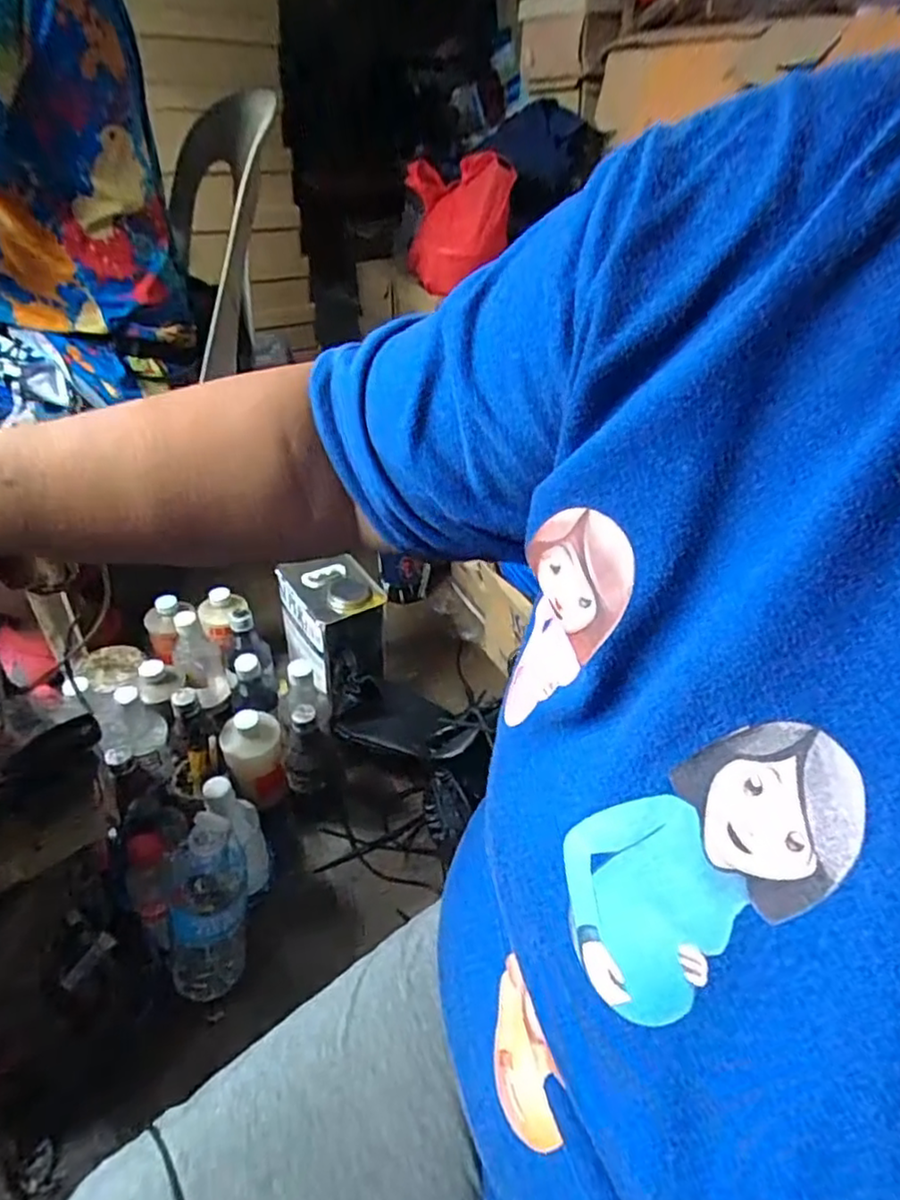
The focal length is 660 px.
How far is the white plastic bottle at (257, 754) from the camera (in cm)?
87.0
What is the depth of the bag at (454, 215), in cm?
105.1
